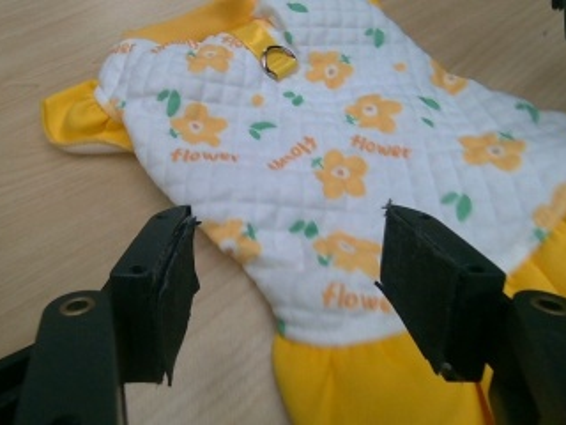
the depth at the spot at pixel (x=549, y=305)? Use millimetres. -> 70 millimetres
Work out how far the spot at pixel (x=338, y=199) is from the camera's viewpoint. Use millimetres. -> 185 millimetres
Am I right that the spot at pixel (x=168, y=257) is closer to the camera than the spot at pixel (x=416, y=355), or not? Yes or no? -> yes
Please report the distance between the lens and the spot at pixel (x=455, y=87). Use millimetres. -> 240 millimetres
Give the depth of the spot at pixel (x=170, y=121) relative to the camera. Use millimetres. -> 196 millimetres
The spot at pixel (x=151, y=107) is how far from the camera? Use millimetres. -> 198 millimetres
